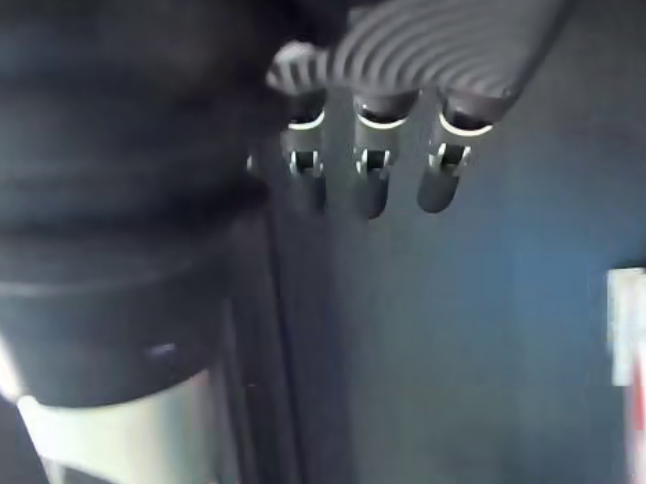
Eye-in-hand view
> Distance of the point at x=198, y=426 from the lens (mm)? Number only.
66
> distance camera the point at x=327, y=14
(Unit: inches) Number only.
2.2
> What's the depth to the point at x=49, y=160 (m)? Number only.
0.044
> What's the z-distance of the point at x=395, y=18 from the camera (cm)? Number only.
6.6
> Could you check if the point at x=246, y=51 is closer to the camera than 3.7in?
Yes.
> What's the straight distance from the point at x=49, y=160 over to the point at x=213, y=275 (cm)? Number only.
2.4
